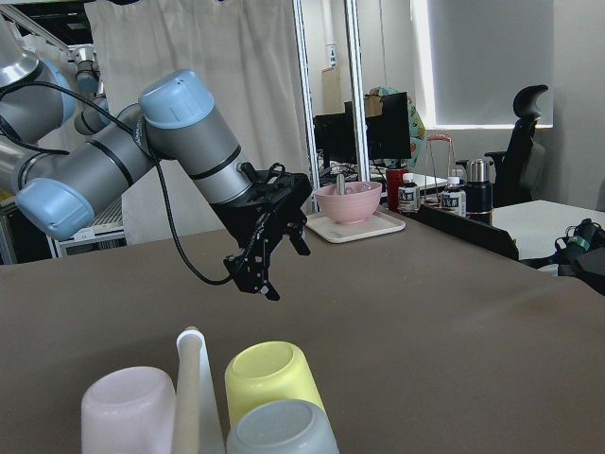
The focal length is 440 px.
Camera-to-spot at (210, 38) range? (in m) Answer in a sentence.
The z-distance from the camera to the spot at (210, 38) is 1.834 m.
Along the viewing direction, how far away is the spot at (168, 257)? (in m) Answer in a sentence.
From where the picture was taken, the spot at (168, 257) is about 1.147 m away.
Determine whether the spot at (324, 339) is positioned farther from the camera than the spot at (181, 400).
Yes.
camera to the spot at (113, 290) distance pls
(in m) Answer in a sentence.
The distance between the lens and the spot at (113, 290) is 0.949 m.
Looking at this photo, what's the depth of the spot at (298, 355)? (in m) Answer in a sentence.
The spot at (298, 355) lies at roughly 0.298 m from the camera.
